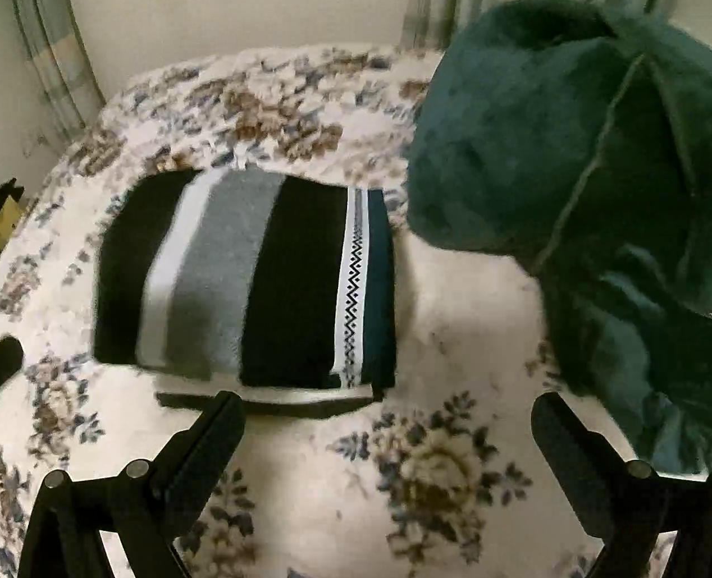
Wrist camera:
<question>Verify: the point at (256, 104) has smaller depth from the camera than the point at (439, 58).
(A) Yes
(B) No</question>
<answer>A</answer>
<question>Please determine how far apart the point at (531, 541) and the point at (217, 521) are.
(A) 31.6 centimetres
(B) 62.3 centimetres</question>
<answer>A</answer>
<question>Need to know if the point at (266, 88) is further from the camera than the point at (531, 541).
(A) Yes
(B) No</question>
<answer>A</answer>
<question>Could you check if the point at (555, 351) is closer to the camera than 20 centimetres?
(A) Yes
(B) No</question>
<answer>B</answer>
<question>Can you tell how far the point at (483, 439) is from the camera?
(A) 30.1 centimetres
(B) 14.8 centimetres
(C) 61.0 centimetres</question>
<answer>A</answer>
